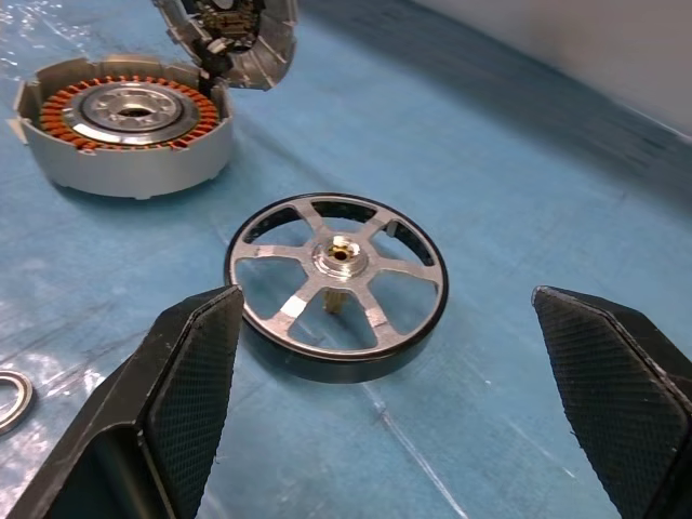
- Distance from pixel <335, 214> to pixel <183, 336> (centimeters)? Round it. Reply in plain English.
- Best guess: 14 cm.
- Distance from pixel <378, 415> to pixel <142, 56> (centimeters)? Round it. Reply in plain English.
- Best guess: 23 cm.
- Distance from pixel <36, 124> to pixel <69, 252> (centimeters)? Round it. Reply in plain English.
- Best guess: 7 cm.
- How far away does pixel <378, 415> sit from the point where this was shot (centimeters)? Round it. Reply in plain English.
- About 16 cm.
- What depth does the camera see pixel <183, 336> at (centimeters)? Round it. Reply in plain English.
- 7 cm.
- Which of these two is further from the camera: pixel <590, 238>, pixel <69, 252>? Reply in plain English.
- Pixel <590, 238>, by depth.
